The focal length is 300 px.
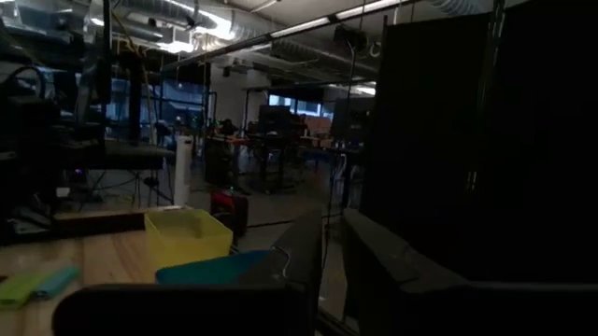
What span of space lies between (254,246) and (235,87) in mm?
3046

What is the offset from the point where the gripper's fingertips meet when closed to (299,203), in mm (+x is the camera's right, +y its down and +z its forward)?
(-37, 460, 4246)

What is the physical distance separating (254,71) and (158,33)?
58.36 inches

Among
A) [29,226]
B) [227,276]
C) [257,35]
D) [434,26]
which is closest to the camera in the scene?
[227,276]

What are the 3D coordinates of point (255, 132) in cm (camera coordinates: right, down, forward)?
(-72.2, -59.1, 480.4)

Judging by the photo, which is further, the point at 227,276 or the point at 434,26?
the point at 434,26

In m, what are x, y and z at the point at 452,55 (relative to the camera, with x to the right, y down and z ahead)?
(0.658, -0.496, 1.312)

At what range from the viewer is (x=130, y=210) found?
2.508 feet

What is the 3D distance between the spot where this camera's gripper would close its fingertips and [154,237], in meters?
0.540

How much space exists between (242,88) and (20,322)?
190.54 inches

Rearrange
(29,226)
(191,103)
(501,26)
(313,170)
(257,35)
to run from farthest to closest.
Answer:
(313,170) → (191,103) → (257,35) → (501,26) → (29,226)

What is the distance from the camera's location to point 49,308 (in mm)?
407

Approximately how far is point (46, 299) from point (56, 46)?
4603 mm

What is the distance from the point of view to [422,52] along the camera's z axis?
4.625 ft

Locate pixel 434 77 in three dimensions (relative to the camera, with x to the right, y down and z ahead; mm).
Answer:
(598, -413, 1363)

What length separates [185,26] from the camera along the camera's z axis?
156.25 inches

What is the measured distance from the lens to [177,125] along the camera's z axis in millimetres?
4582

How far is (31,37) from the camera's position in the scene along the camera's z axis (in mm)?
3608

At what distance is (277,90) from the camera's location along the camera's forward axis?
4997 mm

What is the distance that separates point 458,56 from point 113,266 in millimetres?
1421

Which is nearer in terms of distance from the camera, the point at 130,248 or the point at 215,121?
the point at 130,248

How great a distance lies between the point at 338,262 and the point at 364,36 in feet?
9.732

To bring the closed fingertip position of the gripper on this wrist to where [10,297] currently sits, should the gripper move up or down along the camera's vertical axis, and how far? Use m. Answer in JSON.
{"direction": "down", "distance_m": 0.150}

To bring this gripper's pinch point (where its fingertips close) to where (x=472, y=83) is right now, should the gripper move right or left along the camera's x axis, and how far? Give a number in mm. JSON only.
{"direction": "right", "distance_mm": 697}

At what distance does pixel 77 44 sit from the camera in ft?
12.606

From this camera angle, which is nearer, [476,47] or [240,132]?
[476,47]

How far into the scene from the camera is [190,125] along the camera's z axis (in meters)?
4.654
